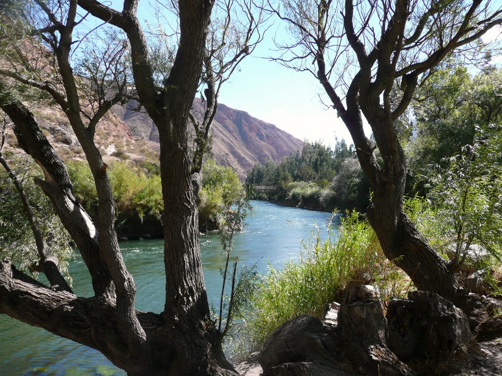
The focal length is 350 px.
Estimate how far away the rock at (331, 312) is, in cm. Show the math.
Edges: (333, 301), (330, 325)
Physical size: about 25.2 cm
Apparent size = sqrt((333 - 330)^2 + (325 - 301)^2) = 24 px
Depth = focal length * physical size / apparent size = 350 * 25.2 / 24 = 367.5 cm
